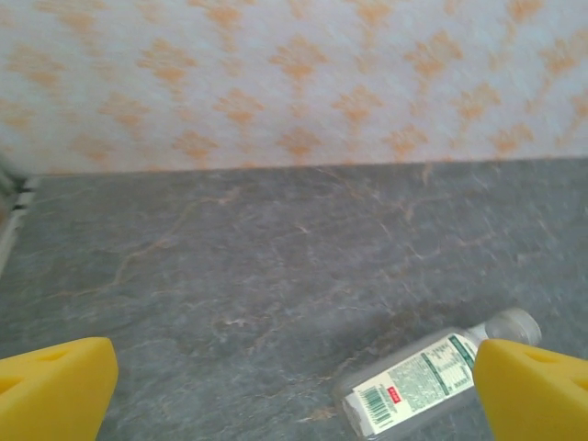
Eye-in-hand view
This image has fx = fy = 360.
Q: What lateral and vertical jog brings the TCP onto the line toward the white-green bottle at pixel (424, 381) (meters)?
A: 0.109 right, 0.180 down
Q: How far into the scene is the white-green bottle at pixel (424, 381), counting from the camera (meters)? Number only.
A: 0.301
